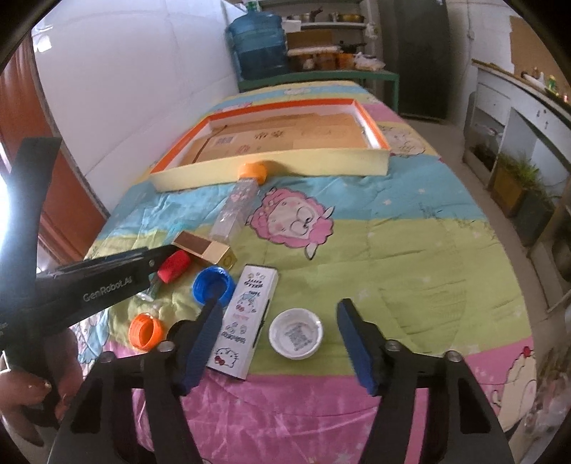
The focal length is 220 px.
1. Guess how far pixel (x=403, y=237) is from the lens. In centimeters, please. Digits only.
16.3
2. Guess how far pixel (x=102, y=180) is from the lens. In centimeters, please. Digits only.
26.4
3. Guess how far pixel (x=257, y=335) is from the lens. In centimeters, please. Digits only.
12.9
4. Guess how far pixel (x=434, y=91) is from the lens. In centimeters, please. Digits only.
130.9
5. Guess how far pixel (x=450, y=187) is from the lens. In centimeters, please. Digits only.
19.3
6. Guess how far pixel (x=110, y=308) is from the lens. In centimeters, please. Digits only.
15.9
